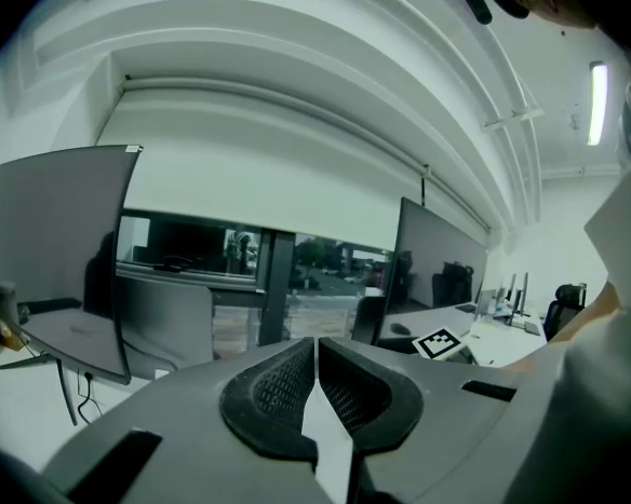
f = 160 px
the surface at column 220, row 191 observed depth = 52 centimetres
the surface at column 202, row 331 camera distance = 25 centimetres
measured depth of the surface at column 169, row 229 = 53 centimetres
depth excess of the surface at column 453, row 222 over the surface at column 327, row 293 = 35 centimetres
